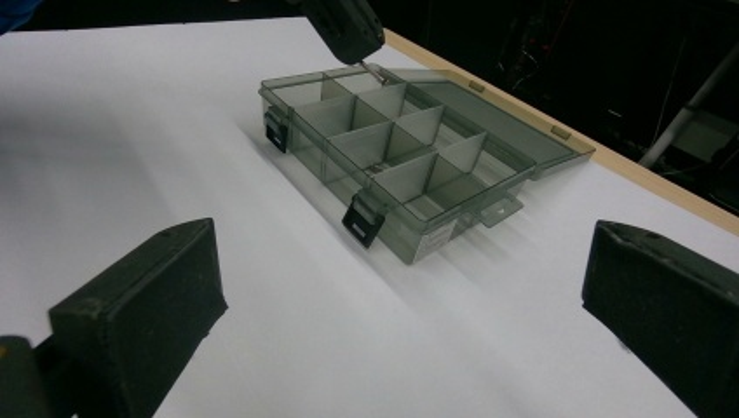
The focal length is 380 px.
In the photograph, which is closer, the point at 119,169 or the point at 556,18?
the point at 119,169

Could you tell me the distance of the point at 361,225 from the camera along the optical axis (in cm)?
24.5

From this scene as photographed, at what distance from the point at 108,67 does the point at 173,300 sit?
0.416 meters

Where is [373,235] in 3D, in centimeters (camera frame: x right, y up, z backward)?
(0.3, -1.7, -23.9)

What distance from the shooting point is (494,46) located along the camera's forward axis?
1.538m

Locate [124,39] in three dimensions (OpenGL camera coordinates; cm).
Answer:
(-28.1, 19.5, -43.2)

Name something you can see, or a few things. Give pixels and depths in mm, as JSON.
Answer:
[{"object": "box", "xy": [419, 147], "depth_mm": 285}]

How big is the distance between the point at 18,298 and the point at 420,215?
23.7 centimetres

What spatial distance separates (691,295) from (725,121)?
1643 millimetres

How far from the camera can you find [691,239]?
0.312m

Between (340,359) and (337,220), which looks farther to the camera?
(337,220)

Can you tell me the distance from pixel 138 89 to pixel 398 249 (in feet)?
0.974

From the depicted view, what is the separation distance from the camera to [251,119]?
34.7 centimetres

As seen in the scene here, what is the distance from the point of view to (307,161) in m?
0.297

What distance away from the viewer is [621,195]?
0.345 m

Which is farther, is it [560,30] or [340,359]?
[560,30]

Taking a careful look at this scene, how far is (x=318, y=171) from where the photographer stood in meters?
0.291

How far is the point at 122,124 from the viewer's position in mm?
311
